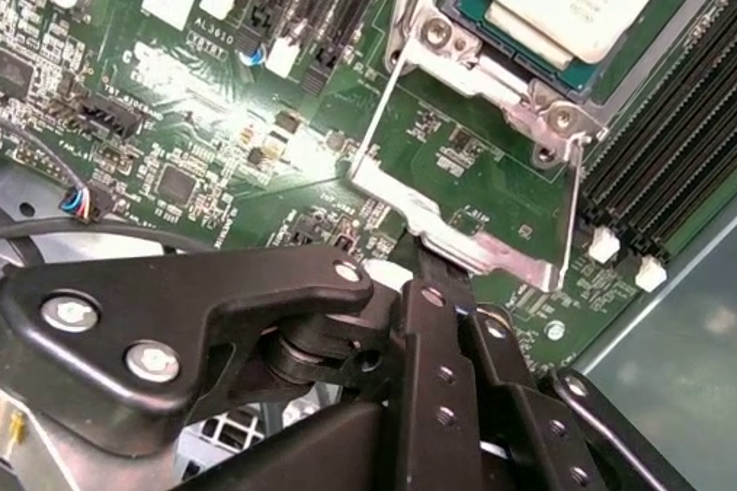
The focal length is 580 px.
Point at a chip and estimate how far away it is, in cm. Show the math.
Pixel: (10, 77)
Edges: (5, 94), (16, 58)
Apparent size = √((16 − 5)² + (94 − 58)²) = 38 px
True size ≈ 1.2 cm
Depth = focal length × true size ÷ apparent size = 580 × 1.2 ÷ 38 = 18.3 cm
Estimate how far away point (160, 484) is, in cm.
7.0
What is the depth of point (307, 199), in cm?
19.8
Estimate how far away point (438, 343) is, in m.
0.10
